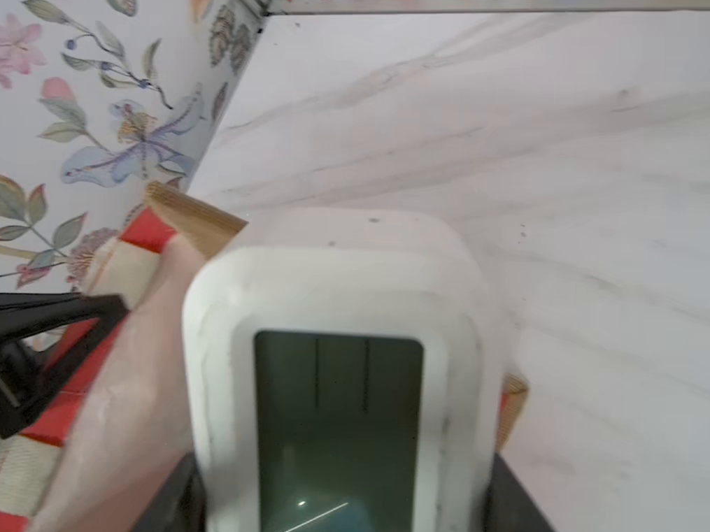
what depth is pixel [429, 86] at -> ~48.6 centimeters.
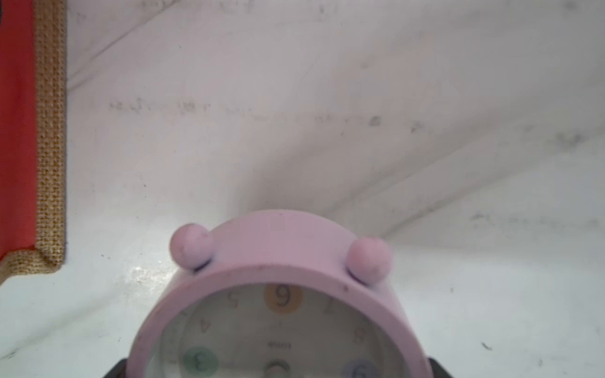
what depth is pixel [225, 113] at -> ~14.0 centimeters.
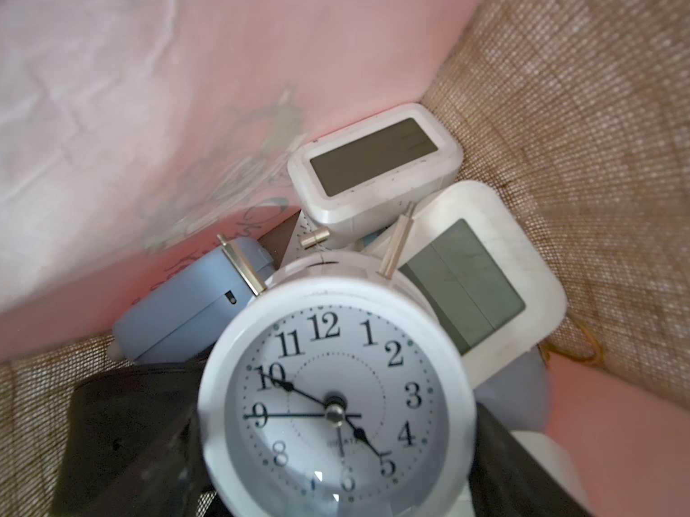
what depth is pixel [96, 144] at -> ~6.7 centimeters.
